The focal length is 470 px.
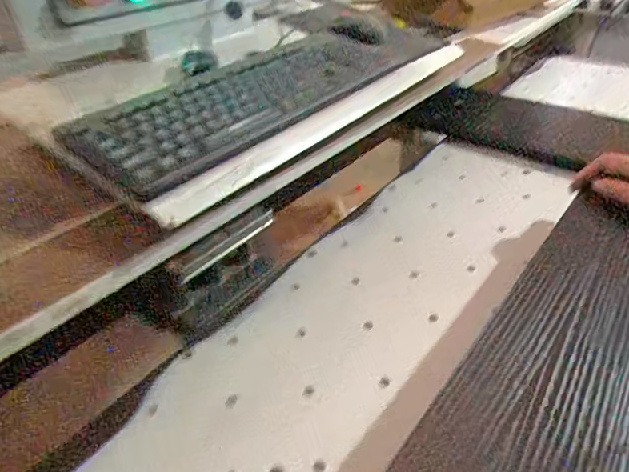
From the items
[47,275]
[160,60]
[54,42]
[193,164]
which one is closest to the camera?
[47,275]

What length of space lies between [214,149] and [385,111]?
27.9 centimetres

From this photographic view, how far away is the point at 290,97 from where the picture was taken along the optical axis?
544mm

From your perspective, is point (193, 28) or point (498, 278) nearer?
point (498, 278)

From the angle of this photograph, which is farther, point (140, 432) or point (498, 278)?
point (498, 278)

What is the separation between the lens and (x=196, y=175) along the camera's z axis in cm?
44.1

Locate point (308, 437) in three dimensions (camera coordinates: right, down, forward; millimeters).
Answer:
(-5, 170, 394)

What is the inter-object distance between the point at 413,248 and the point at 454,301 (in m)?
0.100

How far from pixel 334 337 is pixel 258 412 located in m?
0.113

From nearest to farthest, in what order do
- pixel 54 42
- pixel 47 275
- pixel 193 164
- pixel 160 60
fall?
pixel 47 275
pixel 193 164
pixel 54 42
pixel 160 60

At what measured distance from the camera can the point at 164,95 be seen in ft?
1.657

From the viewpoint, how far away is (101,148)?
42.4 centimetres

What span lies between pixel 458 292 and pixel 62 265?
0.401m

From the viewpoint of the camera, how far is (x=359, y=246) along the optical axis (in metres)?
0.601

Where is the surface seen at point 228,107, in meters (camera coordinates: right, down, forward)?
(-0.093, -0.139, 0.505)

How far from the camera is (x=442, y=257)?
58.0 centimetres

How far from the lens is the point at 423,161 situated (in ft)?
2.555

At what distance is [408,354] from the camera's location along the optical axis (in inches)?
18.09

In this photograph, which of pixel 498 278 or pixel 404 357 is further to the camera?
pixel 498 278

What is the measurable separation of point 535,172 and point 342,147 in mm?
333

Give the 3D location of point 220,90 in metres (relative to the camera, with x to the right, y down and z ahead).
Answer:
(-0.106, -0.164, 0.528)

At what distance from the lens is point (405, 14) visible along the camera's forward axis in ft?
2.846

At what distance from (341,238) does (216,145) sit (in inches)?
8.72
